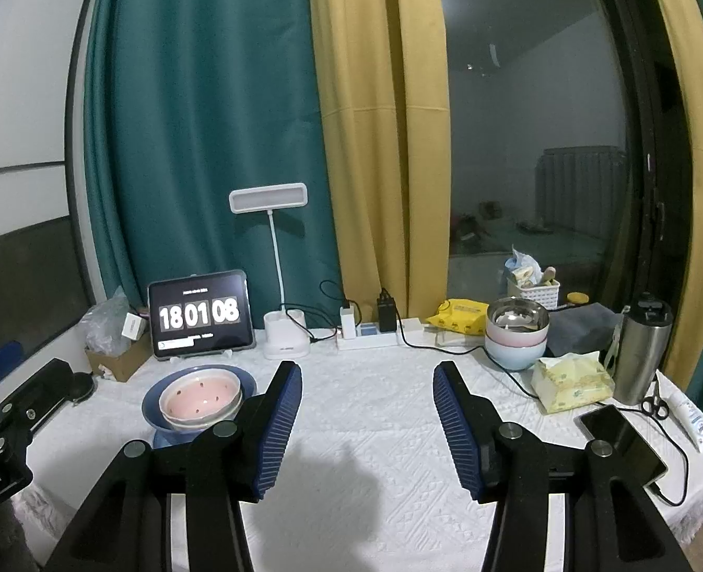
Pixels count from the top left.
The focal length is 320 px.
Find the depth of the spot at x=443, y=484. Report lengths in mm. Approximately 324 mm
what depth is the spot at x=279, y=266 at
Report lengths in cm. Approximately 67.0 cm
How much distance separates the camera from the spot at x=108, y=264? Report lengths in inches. Approximately 25.2 in
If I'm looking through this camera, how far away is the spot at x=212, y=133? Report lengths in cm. Approximately 61.9 cm
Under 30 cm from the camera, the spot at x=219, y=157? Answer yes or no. No
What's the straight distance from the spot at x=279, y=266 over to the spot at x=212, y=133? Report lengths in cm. Approximately 34.6 cm
